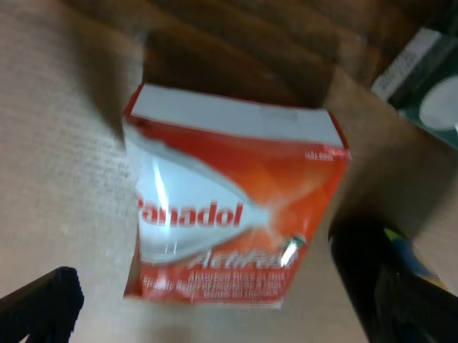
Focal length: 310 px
Prompt: to reach the green Zam-Buk box at (450,82) the gripper should move how much each direction in its frame
Answer in cm. Positive means left and down and forward.
Response: (-7.0, -5.6, +2.4)

Prompt: Check whether the packet at (239,161) sits less than 2 centimetres away from the jaw tips.
Response: no

